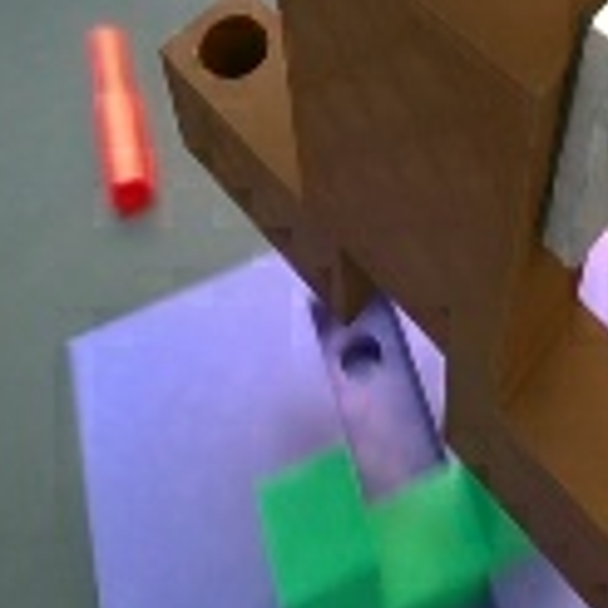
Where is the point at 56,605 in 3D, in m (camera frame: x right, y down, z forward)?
(-0.104, 0.096, 0.351)

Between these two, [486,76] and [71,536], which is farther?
[71,536]

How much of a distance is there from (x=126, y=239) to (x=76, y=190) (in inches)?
1.68

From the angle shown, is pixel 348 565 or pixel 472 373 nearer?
pixel 472 373

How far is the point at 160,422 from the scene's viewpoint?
318 millimetres

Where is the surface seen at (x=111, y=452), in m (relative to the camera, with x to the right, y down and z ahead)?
(-0.074, 0.043, 0.315)

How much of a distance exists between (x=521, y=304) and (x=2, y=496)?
297mm

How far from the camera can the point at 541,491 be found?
0.172 metres

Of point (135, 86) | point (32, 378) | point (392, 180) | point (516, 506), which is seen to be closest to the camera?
point (392, 180)

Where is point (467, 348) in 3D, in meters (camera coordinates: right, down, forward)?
(0.036, 0.007, 0.166)

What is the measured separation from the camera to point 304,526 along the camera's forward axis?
236mm

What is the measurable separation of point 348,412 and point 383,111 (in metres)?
0.195

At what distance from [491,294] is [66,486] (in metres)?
0.276

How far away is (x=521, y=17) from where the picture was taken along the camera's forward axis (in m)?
0.117

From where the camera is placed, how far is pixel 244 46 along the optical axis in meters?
0.239

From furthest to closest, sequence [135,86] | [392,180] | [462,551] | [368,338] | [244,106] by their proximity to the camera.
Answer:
[135,86], [368,338], [462,551], [244,106], [392,180]

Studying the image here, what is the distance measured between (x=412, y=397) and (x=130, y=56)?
0.858 feet

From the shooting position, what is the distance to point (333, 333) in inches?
13.57

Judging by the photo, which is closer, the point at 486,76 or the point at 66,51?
the point at 486,76

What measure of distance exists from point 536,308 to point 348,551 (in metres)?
0.097

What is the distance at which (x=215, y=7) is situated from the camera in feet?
0.769

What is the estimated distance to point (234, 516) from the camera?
298mm

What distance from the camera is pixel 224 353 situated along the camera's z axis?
32.7cm
